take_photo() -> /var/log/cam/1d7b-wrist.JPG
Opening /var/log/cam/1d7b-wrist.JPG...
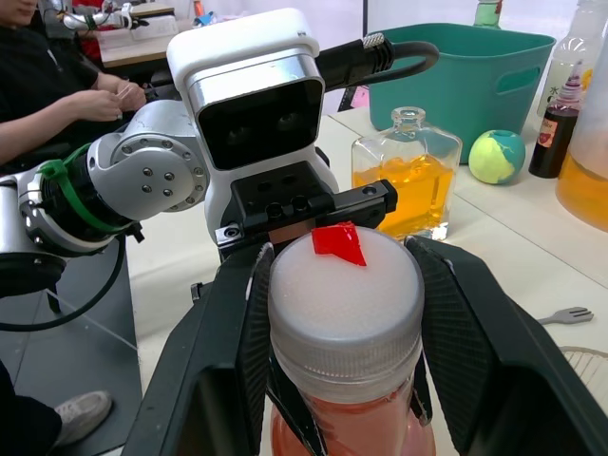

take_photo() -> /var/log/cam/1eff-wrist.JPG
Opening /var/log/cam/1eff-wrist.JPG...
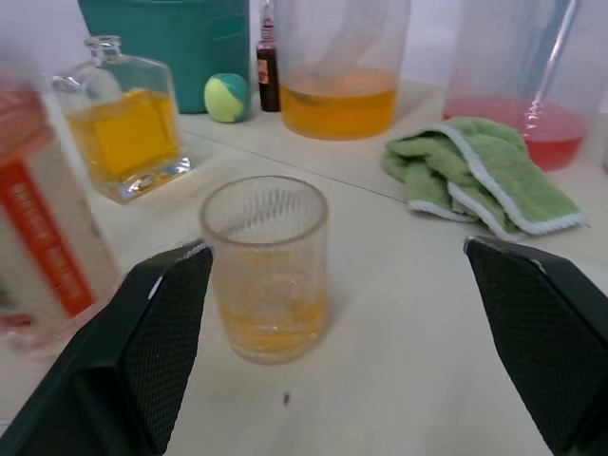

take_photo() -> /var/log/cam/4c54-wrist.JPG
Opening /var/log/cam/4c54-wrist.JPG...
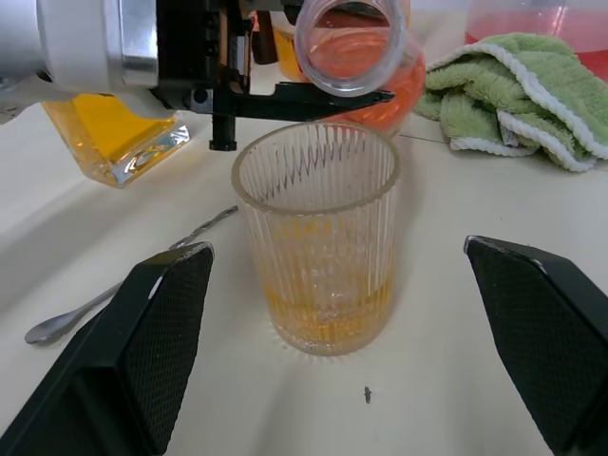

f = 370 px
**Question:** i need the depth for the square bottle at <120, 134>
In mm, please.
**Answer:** That's 304 mm.

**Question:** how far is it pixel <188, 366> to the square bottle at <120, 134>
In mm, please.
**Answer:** Approximately 274 mm.

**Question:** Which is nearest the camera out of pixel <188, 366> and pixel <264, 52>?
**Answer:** Pixel <188, 366> is closer.

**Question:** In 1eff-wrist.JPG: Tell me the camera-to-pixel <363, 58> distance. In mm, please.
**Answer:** Pixel <363, 58> sits about 436 mm away.

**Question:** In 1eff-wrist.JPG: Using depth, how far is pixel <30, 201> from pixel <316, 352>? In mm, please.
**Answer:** Somewhere around 172 mm.

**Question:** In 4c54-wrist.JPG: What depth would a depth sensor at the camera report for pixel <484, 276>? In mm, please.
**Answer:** That's 94 mm.

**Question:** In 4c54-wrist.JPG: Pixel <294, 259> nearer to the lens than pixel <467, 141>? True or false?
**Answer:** true

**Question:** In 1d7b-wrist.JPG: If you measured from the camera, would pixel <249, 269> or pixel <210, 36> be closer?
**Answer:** The closer one is pixel <249, 269>.

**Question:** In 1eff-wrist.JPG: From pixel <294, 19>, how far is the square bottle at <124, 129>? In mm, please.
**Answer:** approx 225 mm

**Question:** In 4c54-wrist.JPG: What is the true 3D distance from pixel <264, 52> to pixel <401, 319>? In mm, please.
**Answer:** About 406 mm.

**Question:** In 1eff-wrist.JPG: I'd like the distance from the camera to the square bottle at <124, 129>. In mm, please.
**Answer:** The depth is 345 mm.

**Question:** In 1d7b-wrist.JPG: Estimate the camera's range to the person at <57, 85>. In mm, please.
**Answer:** Maybe 1001 mm.

